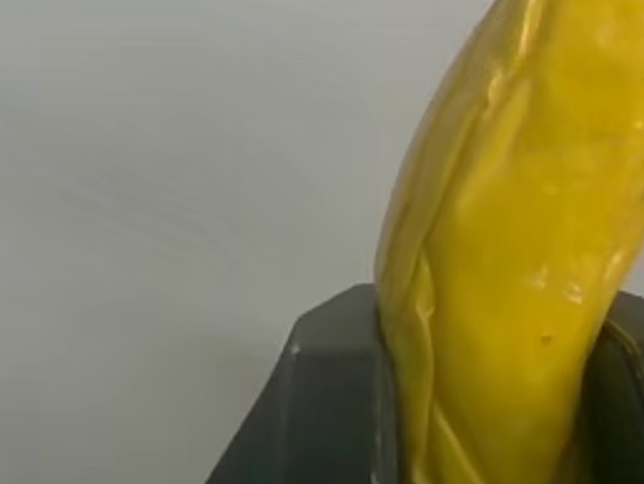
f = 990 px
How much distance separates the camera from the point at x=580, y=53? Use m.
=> 0.073
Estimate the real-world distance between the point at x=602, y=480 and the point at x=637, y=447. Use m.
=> 0.006
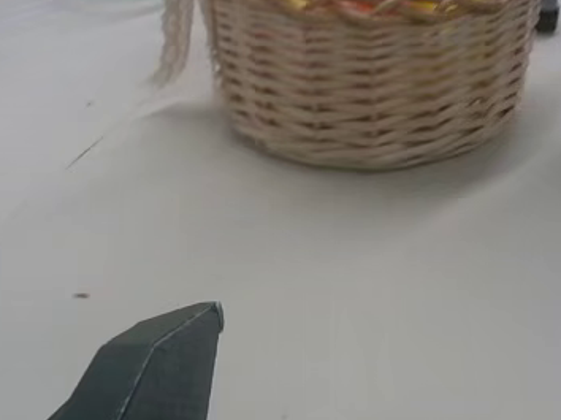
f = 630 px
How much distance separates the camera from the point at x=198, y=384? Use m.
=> 0.090
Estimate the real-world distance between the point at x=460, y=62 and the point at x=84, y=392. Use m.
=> 0.281
